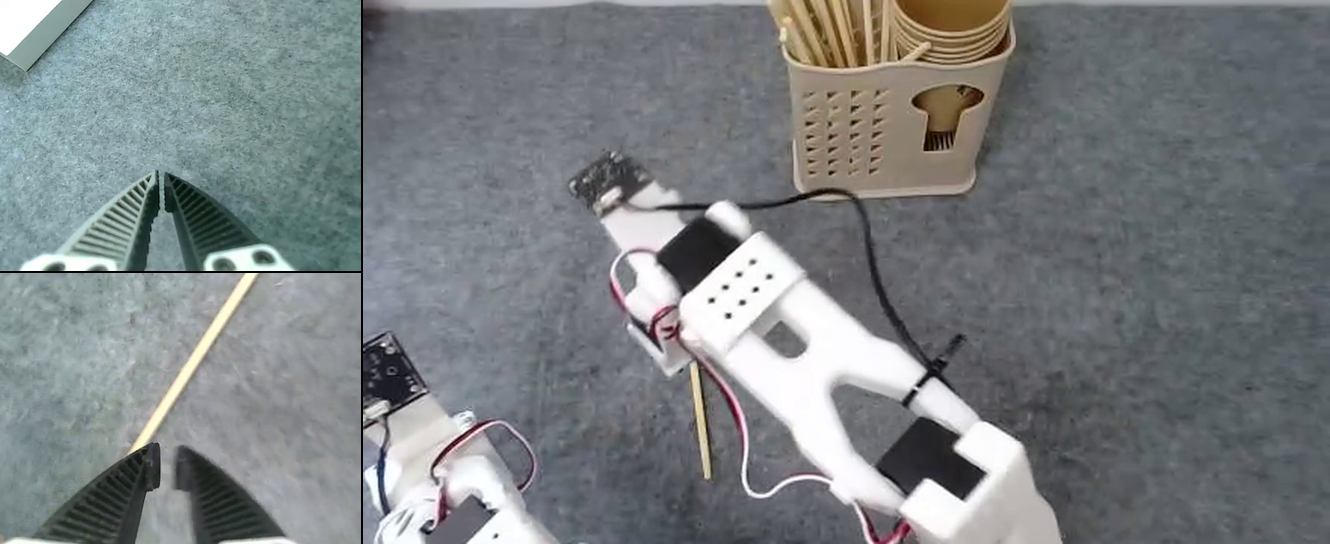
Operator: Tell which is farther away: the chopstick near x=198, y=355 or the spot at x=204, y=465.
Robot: the chopstick near x=198, y=355
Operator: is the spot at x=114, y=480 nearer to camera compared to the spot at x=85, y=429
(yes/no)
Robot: yes
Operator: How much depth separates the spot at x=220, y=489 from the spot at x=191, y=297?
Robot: 0.063 m
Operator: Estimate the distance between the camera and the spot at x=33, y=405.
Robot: 0.182 m
